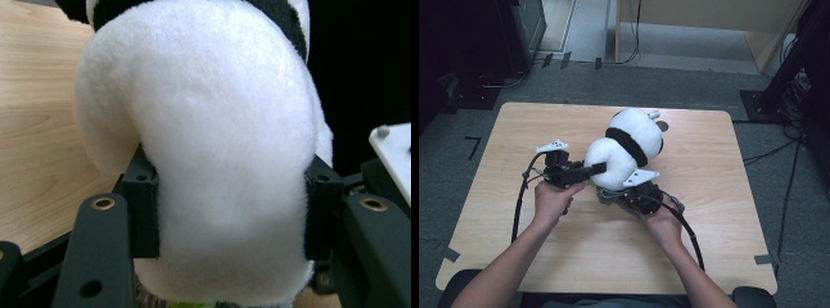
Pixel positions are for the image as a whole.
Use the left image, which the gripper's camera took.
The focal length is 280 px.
Going straight from the white plush at (221, 140) to point (241, 255) covers 3 cm.
The white plush at (221, 140) has a depth from the camera of 8 cm.
The camera is separated from point (241, 255) by 8 cm.
From where the picture was taken, point (281, 196) is about 8 cm away.
